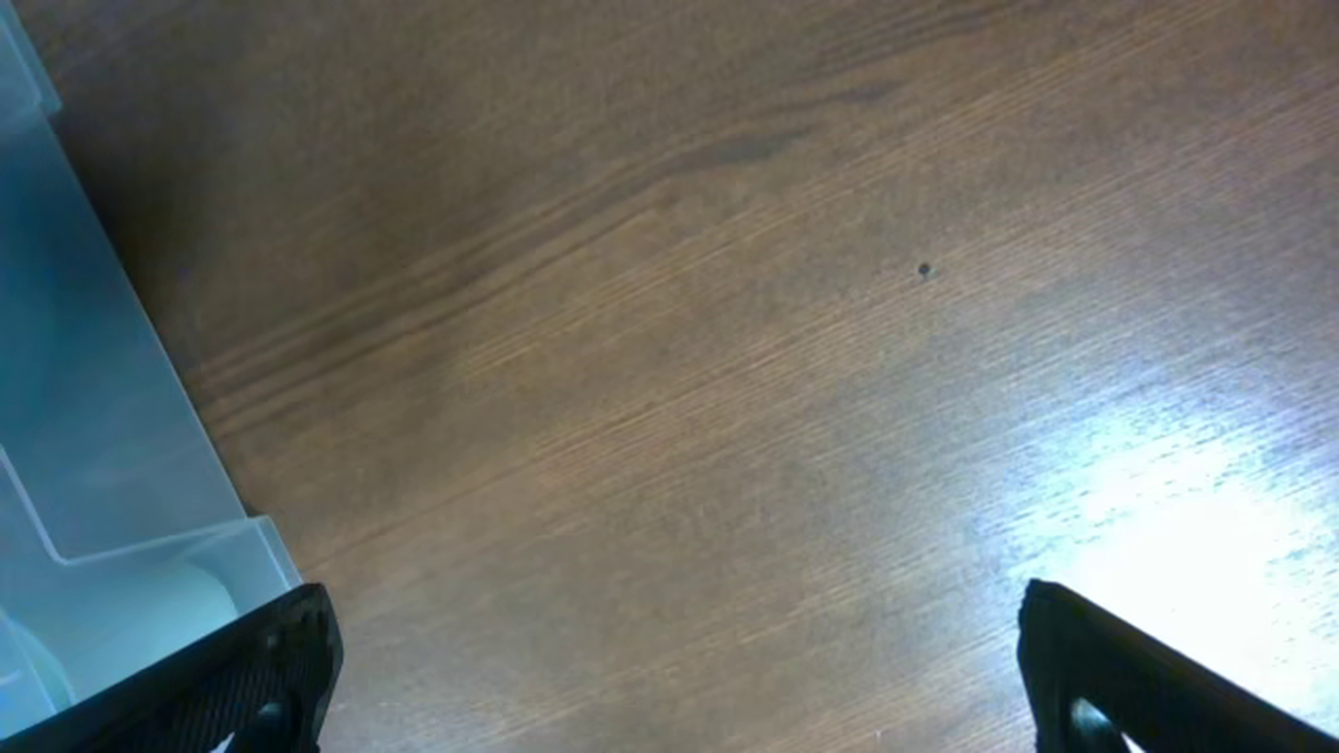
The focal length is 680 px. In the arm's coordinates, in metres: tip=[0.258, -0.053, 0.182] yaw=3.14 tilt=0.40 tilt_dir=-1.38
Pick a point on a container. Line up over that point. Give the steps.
Container: pixel (141, 561)
Spot straight below the gripper: (703, 442)
Offset right in the picture ≈ -0.213 m
Offset up in the picture ≈ -0.043 m
Picture right, in the arm's axes = (cos(yaw), sin(yaw)) = (cos(3.14), sin(3.14)) = (-1.000, 0.002)
Picture up, in the arm's axes = (-sin(yaw), cos(yaw)) = (-0.002, -1.000)
Move = offset right × picture right + offset up × picture up = -0.213 × (-1.000, 0.002) + (-0.043) × (-0.002, -1.000) = (0.213, 0.043) m
Goal = tip + move = (0.258, -0.053) + (0.213, 0.043) = (0.471, -0.010) m
Distance to move = √(0.213² + 0.043²) = 0.217 m
Lined up before moving (within 0.02 m)? 0.217 ≥ 0.02, so no
